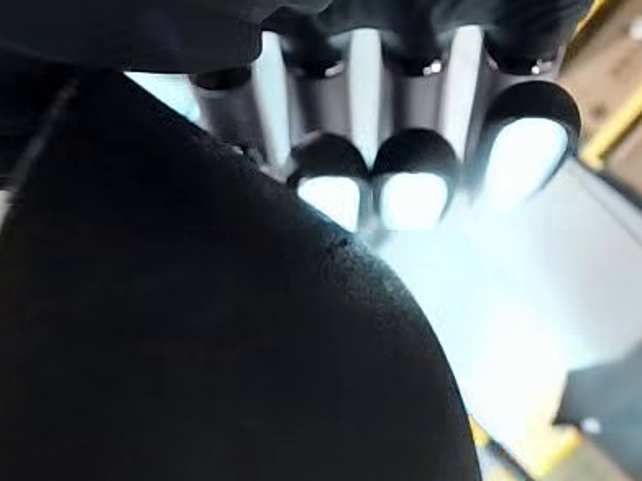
[request] Verify: the surface at 119,115 has smaller depth from the camera than the surface at 516,92.
A) No
B) Yes
[reply] B
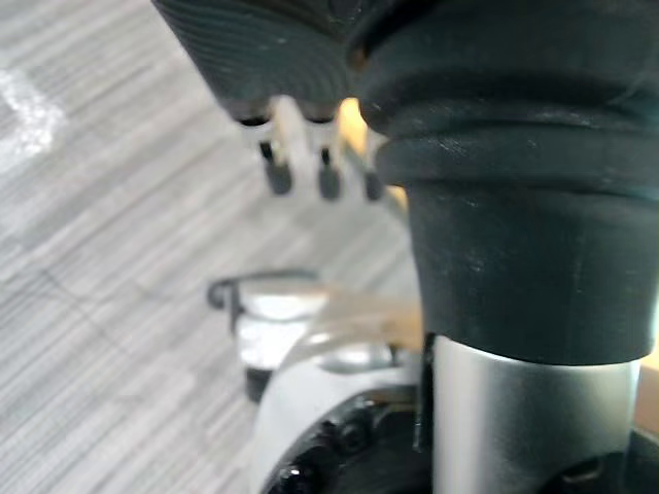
[request] Verify: the surface at 508,431 has smaller depth from the camera than the surface at 199,279.
A) Yes
B) No
[reply] A
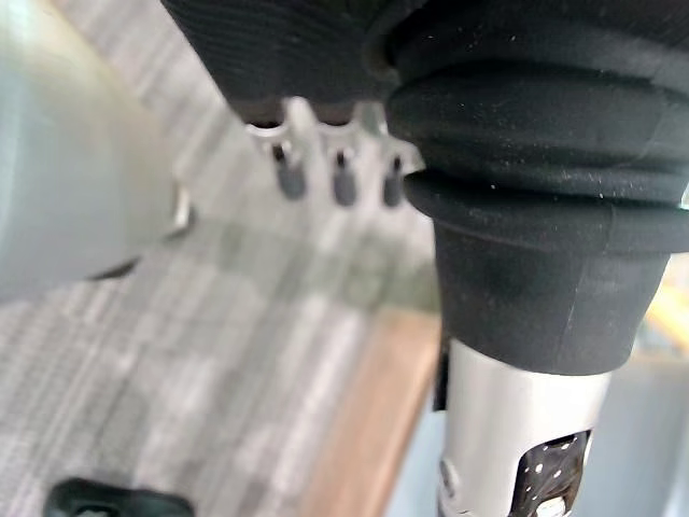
[request] Verify: the surface at 586,238 has smaller depth from the camera than the surface at 223,457.
A) No
B) Yes
[reply] B
